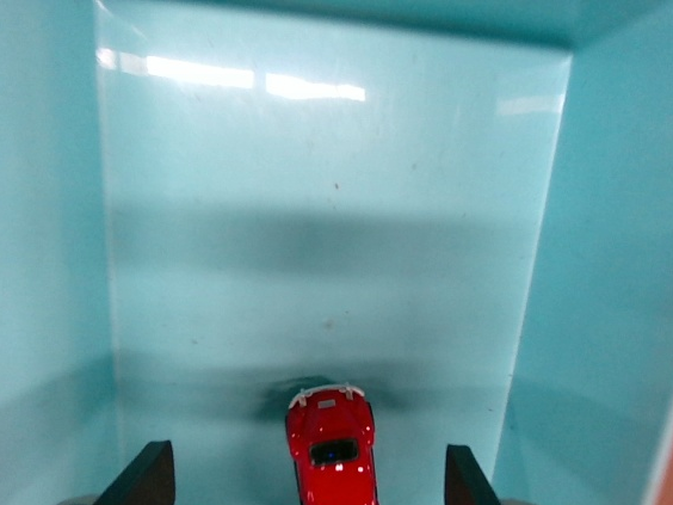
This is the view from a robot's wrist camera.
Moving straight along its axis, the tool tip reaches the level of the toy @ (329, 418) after 2.5 in.
